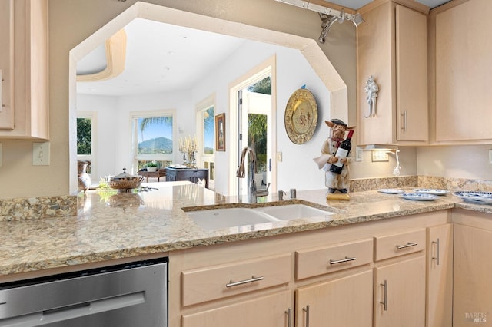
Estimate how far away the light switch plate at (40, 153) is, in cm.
128.4
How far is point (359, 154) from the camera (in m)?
2.133
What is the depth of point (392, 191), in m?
2.051
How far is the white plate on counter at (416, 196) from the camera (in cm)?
176.5
